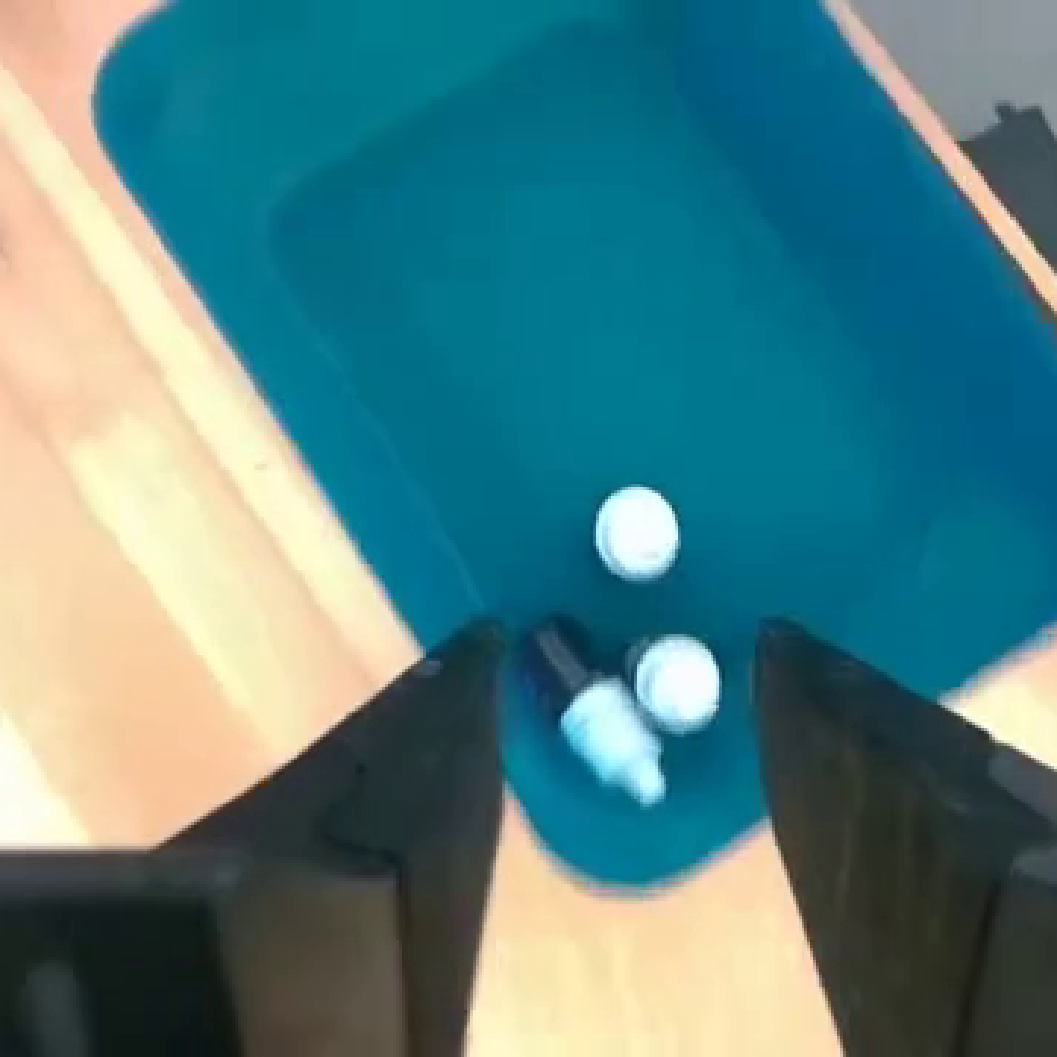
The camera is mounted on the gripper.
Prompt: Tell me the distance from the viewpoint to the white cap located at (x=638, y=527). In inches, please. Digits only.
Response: 7.9

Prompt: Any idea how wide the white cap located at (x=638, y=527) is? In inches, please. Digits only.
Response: 0.7

